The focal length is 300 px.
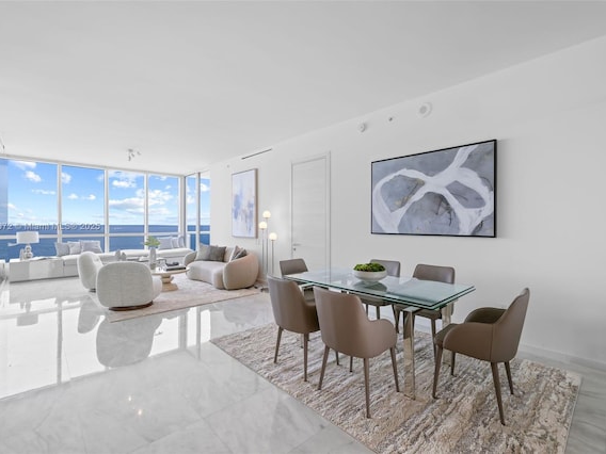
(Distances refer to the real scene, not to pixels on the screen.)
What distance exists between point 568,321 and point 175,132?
5.77 meters

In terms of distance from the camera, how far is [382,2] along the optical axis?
214 cm

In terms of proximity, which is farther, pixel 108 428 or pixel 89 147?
pixel 89 147

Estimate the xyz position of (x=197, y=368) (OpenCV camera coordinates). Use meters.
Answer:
(-0.92, 1.24, 2.65)

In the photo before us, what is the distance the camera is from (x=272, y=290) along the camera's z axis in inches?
105

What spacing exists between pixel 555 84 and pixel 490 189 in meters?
1.05

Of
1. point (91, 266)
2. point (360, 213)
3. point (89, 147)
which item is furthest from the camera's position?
point (89, 147)

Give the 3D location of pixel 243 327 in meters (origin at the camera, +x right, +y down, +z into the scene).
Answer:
(-0.72, 1.23, 3.68)

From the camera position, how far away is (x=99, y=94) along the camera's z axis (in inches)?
144

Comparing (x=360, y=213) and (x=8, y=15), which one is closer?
(x=8, y=15)

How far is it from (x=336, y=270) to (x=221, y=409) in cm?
188

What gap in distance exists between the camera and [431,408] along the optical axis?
6.71ft

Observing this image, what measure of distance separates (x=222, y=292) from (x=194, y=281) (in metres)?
1.22

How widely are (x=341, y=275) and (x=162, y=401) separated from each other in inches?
73.5

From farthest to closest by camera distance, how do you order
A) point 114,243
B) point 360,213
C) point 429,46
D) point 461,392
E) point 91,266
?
point 114,243, point 91,266, point 360,213, point 429,46, point 461,392

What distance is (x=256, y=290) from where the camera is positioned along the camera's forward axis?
5.67m

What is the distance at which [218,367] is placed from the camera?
2671mm

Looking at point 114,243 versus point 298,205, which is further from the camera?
point 114,243

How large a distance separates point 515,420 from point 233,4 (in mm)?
3382

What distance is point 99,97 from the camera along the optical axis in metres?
3.75

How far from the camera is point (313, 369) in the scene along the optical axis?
8.58 feet

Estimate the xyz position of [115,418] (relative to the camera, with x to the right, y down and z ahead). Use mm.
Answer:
(-1209, 1238, 1956)

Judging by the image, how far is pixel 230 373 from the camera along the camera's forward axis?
8.39ft
